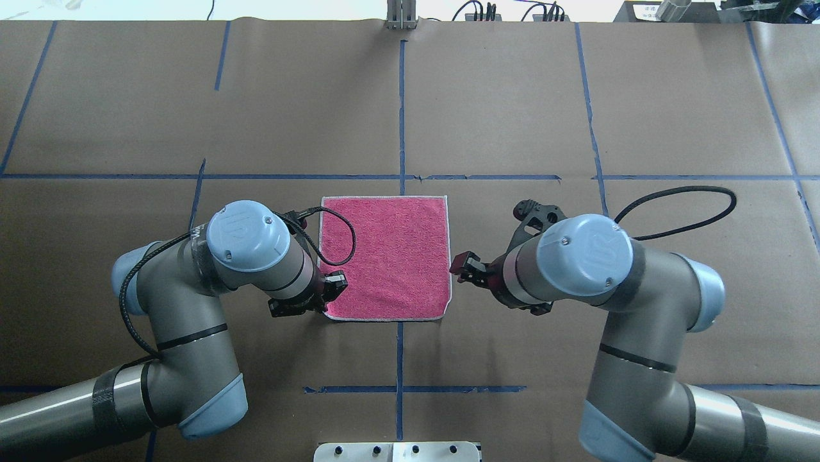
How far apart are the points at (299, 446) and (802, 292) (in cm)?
93.3
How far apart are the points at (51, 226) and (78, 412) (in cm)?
55.9
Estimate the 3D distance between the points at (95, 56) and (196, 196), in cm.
44.1
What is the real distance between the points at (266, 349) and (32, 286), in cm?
44.8
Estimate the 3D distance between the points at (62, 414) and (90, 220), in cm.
52.3
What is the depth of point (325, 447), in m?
0.712
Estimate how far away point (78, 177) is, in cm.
89.1
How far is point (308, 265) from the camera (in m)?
0.585
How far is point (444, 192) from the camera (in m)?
0.888
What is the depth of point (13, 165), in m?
0.894
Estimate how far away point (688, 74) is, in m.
0.986
